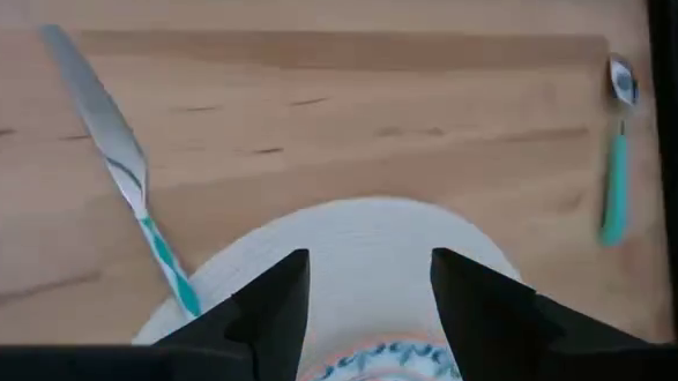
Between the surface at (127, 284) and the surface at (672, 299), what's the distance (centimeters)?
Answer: 57.4 cm
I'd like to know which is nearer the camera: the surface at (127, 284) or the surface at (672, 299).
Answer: The surface at (127, 284)
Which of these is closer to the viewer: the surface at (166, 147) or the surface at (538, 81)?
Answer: The surface at (166, 147)
